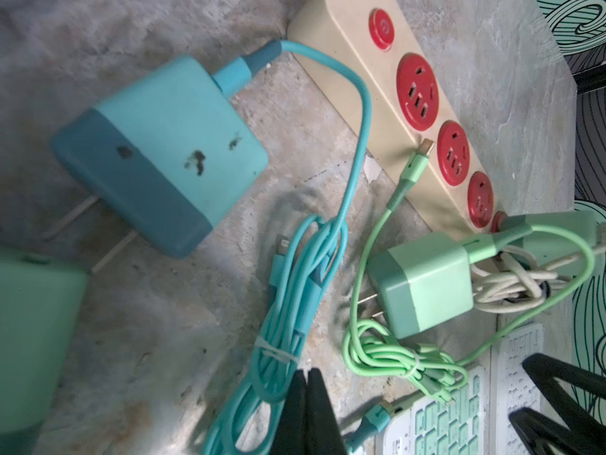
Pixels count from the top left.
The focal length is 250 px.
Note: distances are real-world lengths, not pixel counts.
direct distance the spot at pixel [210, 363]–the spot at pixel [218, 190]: 7 cm
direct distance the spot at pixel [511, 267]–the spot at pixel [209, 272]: 17 cm
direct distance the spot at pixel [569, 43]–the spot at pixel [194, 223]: 73 cm
